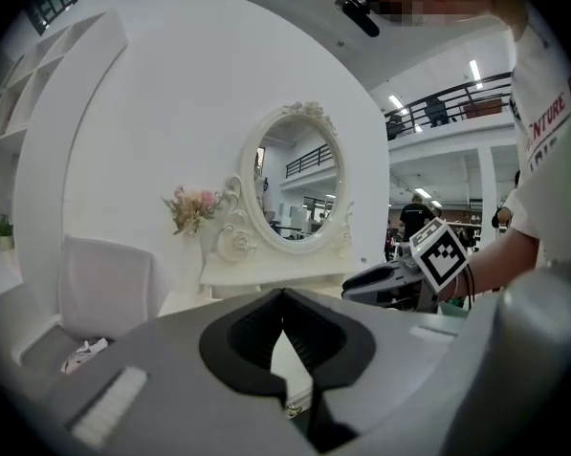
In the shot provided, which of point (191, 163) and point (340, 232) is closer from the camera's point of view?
point (191, 163)

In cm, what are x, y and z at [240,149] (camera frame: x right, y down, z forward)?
(-18.2, -31.7, 52.3)

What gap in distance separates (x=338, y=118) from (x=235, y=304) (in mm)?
1014

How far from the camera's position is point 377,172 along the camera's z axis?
92.3 centimetres

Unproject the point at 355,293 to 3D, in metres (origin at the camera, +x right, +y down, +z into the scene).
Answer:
(0.110, 0.104, 0.208)

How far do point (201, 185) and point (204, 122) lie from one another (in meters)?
0.269

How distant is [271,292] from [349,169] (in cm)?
82.1

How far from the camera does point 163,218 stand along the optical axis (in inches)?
16.57

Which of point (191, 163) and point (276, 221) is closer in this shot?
point (191, 163)

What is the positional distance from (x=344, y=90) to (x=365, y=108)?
266 mm

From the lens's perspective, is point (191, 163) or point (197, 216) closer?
point (197, 216)

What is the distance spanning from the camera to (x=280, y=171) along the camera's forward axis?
0.631 m

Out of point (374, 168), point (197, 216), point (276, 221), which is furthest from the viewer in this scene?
point (374, 168)

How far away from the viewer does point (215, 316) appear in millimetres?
66

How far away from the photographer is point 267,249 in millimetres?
570

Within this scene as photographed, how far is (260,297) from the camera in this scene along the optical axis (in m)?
0.093

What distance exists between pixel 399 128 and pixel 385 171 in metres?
3.144

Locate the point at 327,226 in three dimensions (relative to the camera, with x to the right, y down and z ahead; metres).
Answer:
(0.211, -0.009, 0.711)

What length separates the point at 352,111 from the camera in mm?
789

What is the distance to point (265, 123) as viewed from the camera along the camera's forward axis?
1.697ft

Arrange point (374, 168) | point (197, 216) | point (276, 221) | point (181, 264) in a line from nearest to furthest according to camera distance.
point (197, 216) < point (181, 264) < point (276, 221) < point (374, 168)

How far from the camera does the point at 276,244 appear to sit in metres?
0.573

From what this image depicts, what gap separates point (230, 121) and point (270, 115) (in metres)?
0.177
